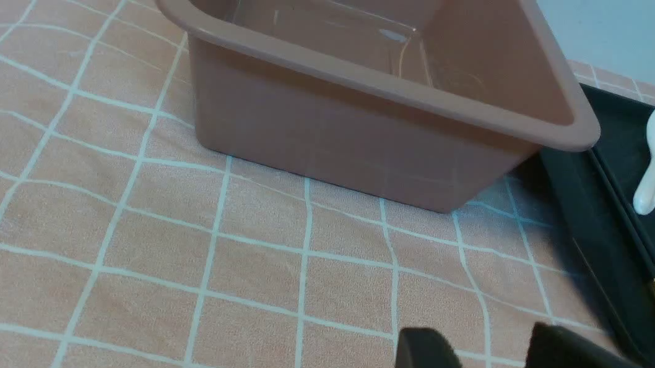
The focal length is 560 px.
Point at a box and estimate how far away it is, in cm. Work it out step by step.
Pixel: (364, 124)
Opposite edges: (194, 106), (590, 106)
Span in the image = 590 - 194 = 396 px
True span ≈ 21.4 cm
Depth = focal length · true span / span in the image = 560 · 21.4 / 396 = 30.3 cm
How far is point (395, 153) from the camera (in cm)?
30.2
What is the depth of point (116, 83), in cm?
34.9
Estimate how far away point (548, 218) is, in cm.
39.9
